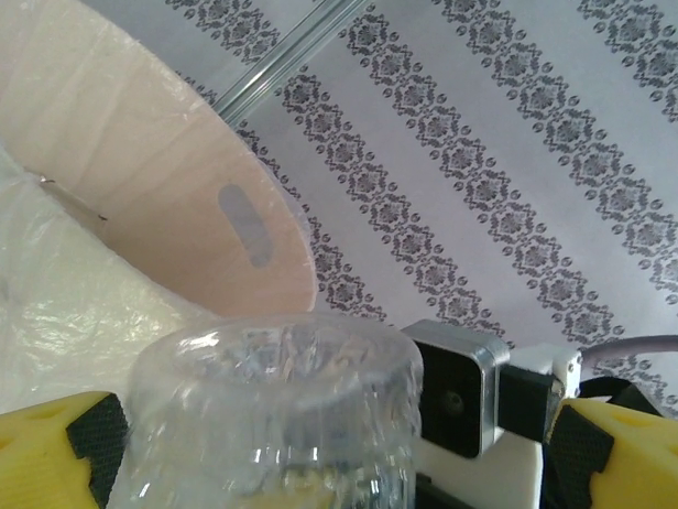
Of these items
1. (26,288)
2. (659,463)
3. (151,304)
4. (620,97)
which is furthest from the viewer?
(620,97)

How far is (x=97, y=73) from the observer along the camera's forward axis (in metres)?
0.33

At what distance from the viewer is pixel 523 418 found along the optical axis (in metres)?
0.14

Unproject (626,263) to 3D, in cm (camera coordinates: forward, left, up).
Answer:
(59.4, -39.6, -1.3)

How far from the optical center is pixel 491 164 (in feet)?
2.07

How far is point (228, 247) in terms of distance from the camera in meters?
0.39

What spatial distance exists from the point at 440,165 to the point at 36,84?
503 mm

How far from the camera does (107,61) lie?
326mm

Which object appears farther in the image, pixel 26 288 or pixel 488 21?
pixel 488 21

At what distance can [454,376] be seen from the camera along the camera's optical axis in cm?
15.3

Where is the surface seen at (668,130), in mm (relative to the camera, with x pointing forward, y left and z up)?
(570, -434, 163)

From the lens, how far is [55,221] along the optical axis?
15.0 cm

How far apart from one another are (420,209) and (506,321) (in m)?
0.21

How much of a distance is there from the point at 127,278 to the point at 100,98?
0.25 metres

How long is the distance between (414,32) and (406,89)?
0.08m

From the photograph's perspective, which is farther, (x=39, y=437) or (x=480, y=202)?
(x=480, y=202)

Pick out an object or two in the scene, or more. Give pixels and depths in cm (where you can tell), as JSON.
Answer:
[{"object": "clear bottle", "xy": [277, 400]}, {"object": "thin crinkled bag liner", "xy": [55, 311], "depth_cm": 15.2}]

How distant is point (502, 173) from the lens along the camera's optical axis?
0.63 meters
